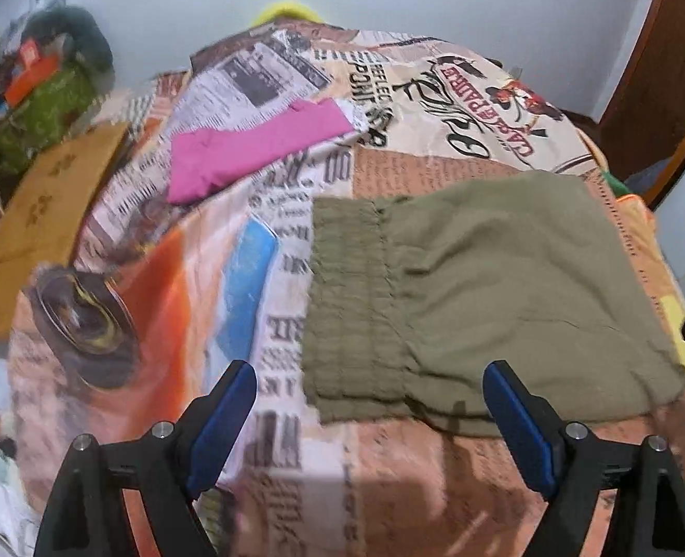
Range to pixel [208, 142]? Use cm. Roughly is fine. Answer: Estimated at 41 cm.
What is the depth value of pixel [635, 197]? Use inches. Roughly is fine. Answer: It's roughly 14 in from the lens.
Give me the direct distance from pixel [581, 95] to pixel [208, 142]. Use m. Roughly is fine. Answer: Estimated: 2.39 m.
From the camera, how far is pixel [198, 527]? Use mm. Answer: It's about 44 mm away.
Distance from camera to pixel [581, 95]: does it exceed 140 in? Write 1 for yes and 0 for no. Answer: 0
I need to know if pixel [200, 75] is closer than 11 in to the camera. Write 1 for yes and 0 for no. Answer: 0
